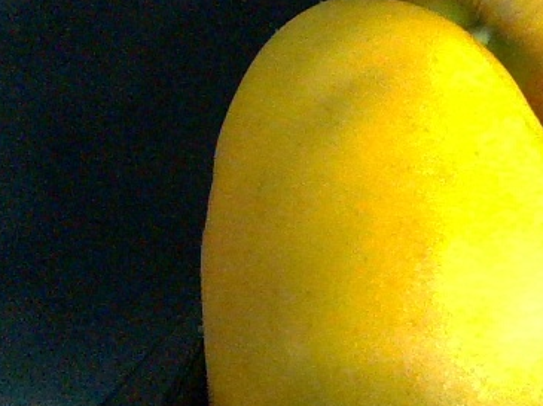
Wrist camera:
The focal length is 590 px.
> What distance is the spot at 375,143 from the camera at? Give it in cm.
6.5 cm
> Compute the depth of the spot at 447,363 in camera coordinates. Give it in cm.
6.0 cm
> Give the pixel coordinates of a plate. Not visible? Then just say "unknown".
unknown
> At which pixel can you see any smooth yellow-orange oval mango, and how far away, in cm? Not visible? Then just say "unknown".
403,252, 6.2 cm
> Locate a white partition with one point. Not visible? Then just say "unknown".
unknown
